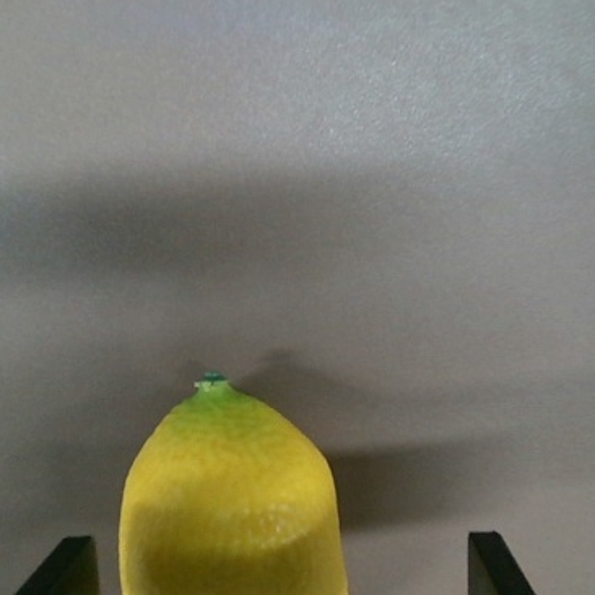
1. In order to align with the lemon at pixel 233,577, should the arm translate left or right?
left
